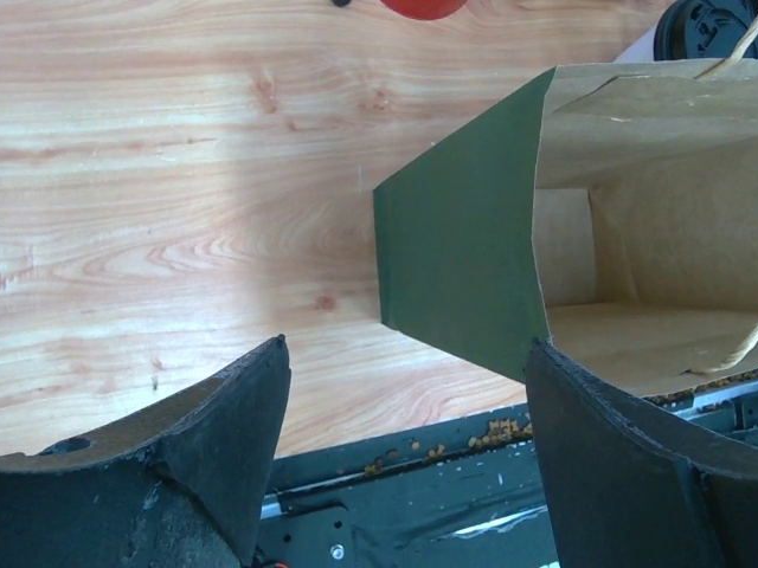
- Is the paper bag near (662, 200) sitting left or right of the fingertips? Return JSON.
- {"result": "right"}
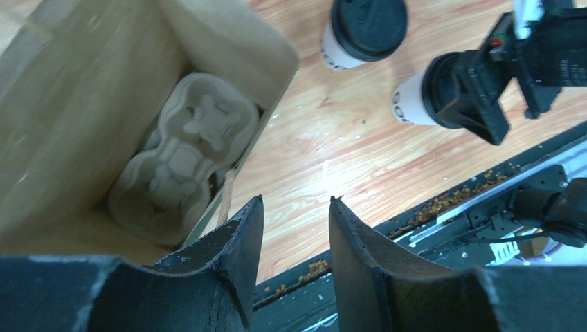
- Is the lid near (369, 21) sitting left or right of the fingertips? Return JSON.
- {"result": "right"}
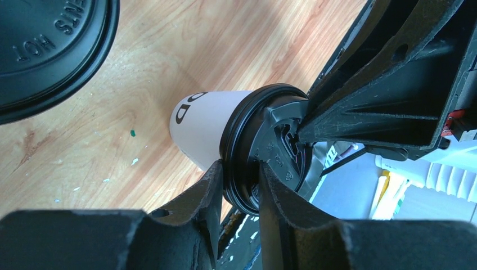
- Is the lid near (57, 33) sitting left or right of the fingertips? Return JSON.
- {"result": "left"}
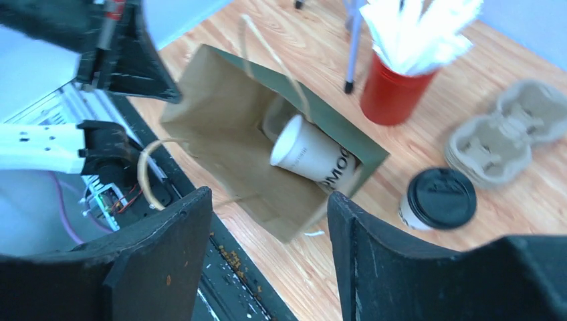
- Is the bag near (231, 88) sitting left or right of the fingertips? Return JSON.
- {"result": "left"}
